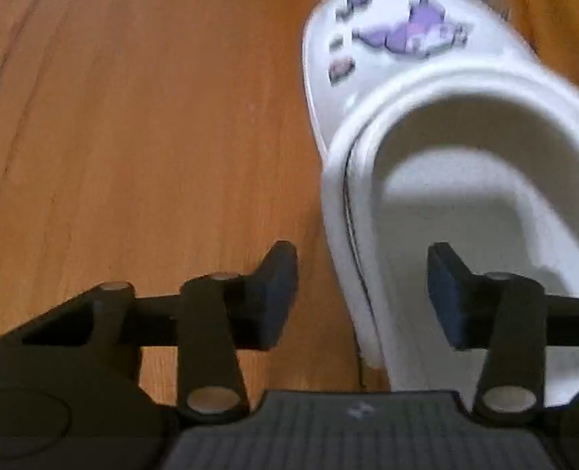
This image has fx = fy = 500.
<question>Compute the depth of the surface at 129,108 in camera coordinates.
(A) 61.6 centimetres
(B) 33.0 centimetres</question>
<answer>B</answer>
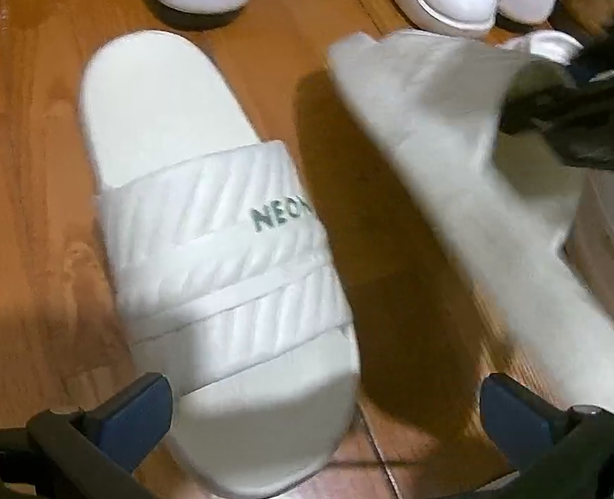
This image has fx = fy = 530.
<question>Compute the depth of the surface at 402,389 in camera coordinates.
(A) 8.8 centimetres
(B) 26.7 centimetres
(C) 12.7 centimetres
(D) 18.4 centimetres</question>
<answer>B</answer>
